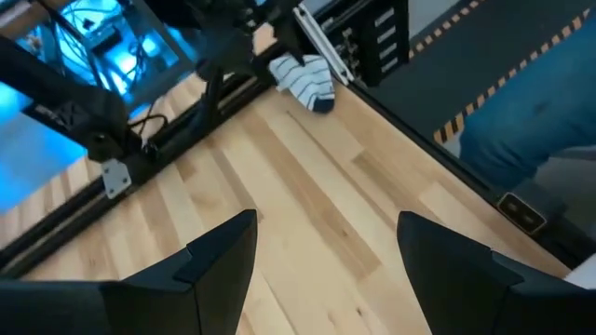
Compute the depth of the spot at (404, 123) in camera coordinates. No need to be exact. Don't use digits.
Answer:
Four hundred thirty-three millimetres.
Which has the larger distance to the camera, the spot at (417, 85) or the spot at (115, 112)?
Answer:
The spot at (417, 85).
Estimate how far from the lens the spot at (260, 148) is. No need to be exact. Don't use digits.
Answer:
Five hundred three millimetres.
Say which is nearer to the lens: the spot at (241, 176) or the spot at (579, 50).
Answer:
The spot at (241, 176).
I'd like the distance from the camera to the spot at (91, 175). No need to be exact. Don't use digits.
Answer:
Six hundred four millimetres.
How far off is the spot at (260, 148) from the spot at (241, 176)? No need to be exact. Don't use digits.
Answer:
Fifty-six millimetres.
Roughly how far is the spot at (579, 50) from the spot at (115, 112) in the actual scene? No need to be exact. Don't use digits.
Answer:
Eight hundred seventy-two millimetres.
